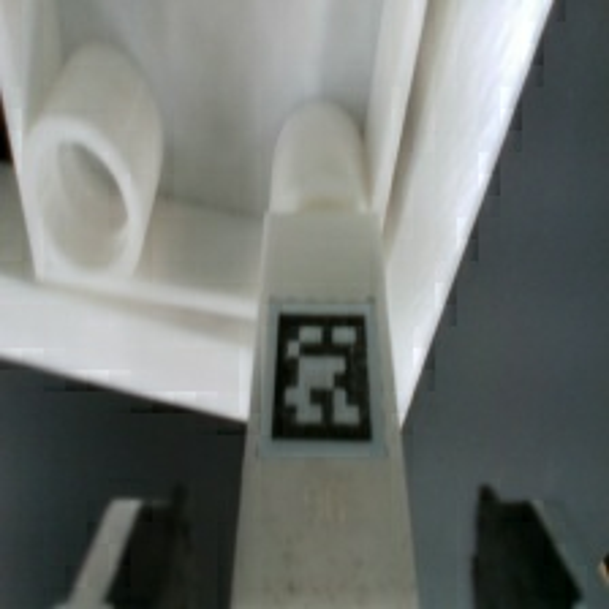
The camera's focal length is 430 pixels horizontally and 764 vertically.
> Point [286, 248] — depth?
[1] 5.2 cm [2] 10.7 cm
2
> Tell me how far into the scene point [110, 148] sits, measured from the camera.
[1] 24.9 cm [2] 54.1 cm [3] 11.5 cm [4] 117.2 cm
3
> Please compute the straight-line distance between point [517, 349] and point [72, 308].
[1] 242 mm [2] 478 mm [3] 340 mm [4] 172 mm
4
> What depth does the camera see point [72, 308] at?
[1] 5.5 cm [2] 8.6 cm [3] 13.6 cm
3
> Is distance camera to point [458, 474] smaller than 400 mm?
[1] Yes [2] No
1
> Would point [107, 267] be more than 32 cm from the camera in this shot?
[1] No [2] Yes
1
